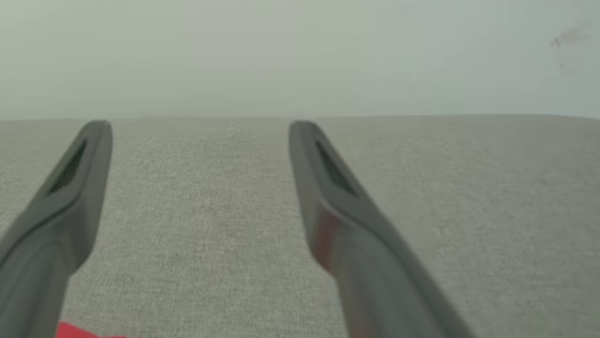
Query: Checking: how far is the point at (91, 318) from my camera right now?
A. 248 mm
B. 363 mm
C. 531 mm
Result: A
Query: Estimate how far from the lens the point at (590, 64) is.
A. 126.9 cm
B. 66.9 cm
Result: B
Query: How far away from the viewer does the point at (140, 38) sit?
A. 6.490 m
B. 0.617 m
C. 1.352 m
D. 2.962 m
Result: B
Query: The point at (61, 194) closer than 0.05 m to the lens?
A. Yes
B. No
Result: B
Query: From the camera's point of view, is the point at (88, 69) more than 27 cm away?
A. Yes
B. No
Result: A
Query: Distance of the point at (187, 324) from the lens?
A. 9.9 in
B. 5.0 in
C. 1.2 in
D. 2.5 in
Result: A
